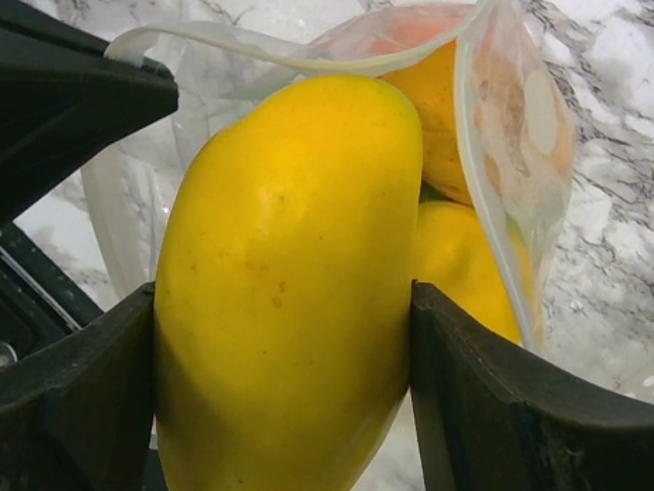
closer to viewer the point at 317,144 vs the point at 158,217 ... point at 317,144
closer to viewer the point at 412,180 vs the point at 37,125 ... point at 412,180
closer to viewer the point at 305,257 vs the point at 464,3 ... point at 305,257
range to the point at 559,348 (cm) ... 33.7
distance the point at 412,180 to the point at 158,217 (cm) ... 28.6
